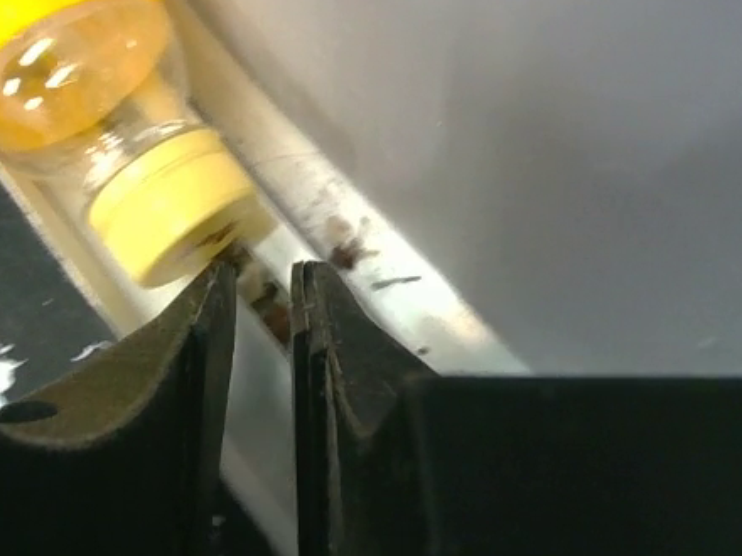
Query: How wide does the hand have to open to take the yellow cap at (172, 206)?
Result: To fit around the yellow cap at (172, 206), the fingers should spread 1.1 inches.
Query: What's the z-distance of the yellow cap at (172, 206) from the camera?
Result: The camera sees the yellow cap at (172, 206) at a depth of 5.0 inches.
